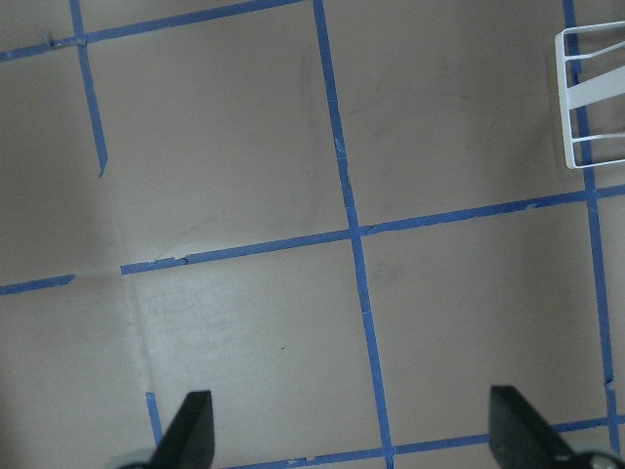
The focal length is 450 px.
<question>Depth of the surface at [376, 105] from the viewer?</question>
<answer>Approximately 452 mm</answer>
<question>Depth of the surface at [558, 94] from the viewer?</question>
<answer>Approximately 443 mm</answer>
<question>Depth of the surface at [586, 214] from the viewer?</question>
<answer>Approximately 454 mm</answer>
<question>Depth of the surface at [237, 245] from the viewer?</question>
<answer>Approximately 473 mm</answer>
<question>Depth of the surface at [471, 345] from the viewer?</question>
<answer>Approximately 473 mm</answer>
